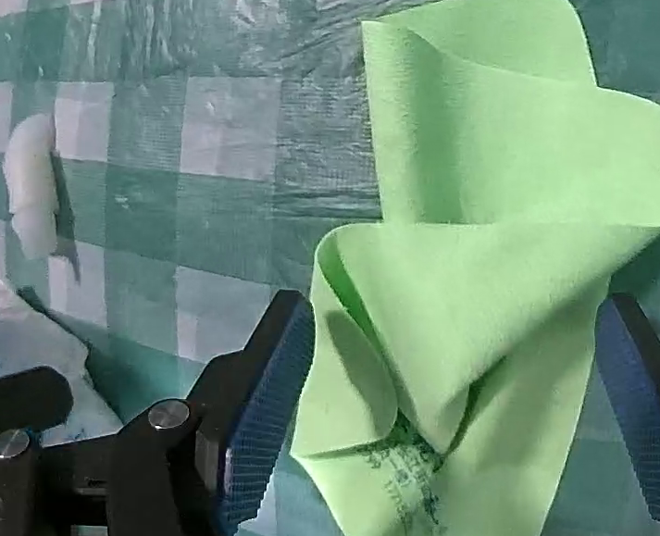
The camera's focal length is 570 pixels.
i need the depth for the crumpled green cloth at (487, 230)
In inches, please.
about 4.8 in

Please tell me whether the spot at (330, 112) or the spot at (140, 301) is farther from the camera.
the spot at (140, 301)

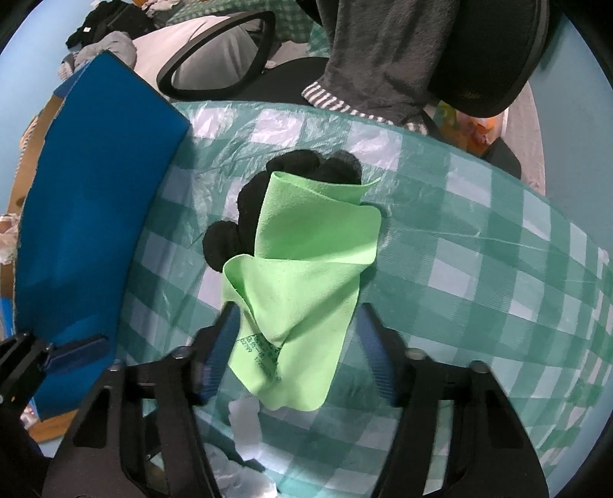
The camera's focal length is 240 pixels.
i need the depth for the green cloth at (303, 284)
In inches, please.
about 4.3 in

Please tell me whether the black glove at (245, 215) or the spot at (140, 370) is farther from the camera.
the black glove at (245, 215)

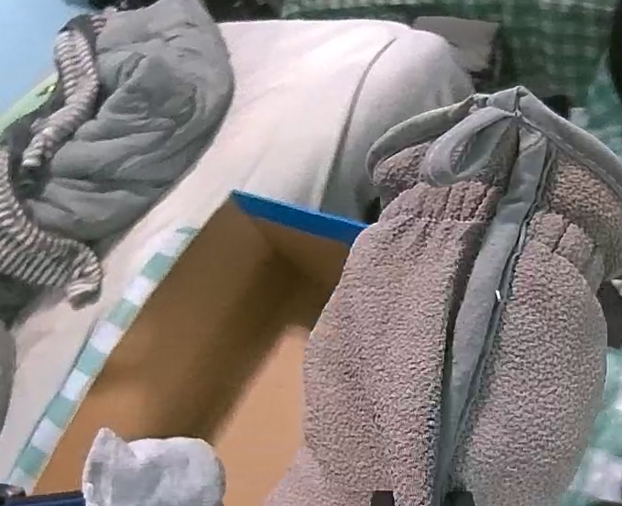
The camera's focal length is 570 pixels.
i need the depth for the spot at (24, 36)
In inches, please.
about 72.9 in

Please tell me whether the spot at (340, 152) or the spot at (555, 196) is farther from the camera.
the spot at (340, 152)

